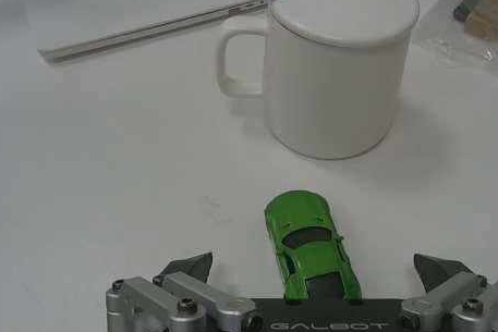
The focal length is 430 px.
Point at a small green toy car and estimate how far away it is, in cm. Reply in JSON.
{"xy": [312, 244], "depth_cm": 22.3}
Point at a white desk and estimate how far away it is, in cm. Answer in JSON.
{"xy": [114, 183], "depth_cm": 27.2}
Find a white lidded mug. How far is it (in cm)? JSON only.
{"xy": [331, 75], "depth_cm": 23.6}
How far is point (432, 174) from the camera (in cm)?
28.5
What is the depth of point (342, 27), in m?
0.221
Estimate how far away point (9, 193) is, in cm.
26.4
